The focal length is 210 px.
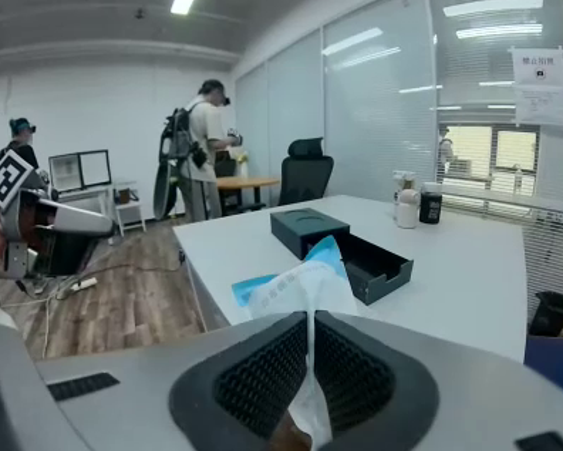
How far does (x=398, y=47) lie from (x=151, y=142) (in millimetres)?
3446

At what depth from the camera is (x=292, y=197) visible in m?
1.721

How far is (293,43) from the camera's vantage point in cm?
205.7

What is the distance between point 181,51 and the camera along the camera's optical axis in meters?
2.557

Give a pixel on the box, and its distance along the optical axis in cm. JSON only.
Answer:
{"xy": [309, 229], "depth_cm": 54.4}

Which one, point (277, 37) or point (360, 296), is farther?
point (277, 37)

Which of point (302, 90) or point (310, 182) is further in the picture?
point (302, 90)

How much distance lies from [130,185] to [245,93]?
231.6cm

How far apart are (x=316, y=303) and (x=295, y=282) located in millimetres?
19

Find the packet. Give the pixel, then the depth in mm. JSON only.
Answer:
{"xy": [293, 285], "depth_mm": 137}

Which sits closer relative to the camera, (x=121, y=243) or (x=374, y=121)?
(x=374, y=121)

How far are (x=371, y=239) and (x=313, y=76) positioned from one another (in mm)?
2102

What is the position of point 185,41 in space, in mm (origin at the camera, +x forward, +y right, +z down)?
(2545, -1581, -2759)

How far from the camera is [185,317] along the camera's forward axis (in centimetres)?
135.2

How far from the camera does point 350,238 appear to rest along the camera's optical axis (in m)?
0.539

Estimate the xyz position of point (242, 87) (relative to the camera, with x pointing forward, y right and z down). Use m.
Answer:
(3.215, -0.718, -2.311)

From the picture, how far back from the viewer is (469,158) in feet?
3.485

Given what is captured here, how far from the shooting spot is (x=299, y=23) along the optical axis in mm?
1884

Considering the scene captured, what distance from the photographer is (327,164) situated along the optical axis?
4.864 feet
